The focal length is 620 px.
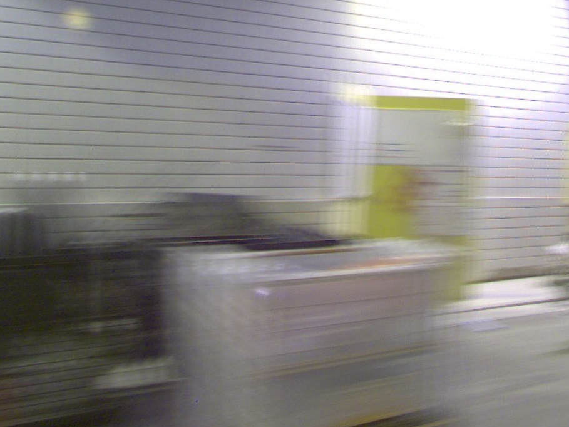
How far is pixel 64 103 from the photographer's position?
5736 millimetres

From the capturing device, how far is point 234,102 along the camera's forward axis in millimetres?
6351

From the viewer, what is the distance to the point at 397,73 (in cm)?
704

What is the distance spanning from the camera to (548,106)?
314 inches

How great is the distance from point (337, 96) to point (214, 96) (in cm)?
139

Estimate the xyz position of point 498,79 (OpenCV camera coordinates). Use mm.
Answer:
(2779, -1659, 7658)

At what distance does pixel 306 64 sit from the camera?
261 inches

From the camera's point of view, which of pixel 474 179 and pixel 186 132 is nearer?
pixel 186 132

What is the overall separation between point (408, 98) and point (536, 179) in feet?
8.51

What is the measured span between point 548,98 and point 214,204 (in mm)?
4991

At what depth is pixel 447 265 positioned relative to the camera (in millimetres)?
6753

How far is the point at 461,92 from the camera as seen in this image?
7410 mm

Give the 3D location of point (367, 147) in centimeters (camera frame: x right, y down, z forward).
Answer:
(91, -69, 664)

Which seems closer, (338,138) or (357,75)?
(338,138)

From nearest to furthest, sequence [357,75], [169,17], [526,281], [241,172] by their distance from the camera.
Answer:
[169,17]
[241,172]
[357,75]
[526,281]

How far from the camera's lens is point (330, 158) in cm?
689

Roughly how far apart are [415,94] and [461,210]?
4.36 feet

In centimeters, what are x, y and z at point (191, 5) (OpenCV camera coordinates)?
(-90, -197, 606)

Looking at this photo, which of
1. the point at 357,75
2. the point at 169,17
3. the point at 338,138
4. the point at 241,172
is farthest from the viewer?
the point at 357,75

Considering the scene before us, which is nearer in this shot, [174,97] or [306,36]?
[174,97]

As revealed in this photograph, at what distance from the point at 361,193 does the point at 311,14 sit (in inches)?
77.3

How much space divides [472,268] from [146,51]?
4.48 metres

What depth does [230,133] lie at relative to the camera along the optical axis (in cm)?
636
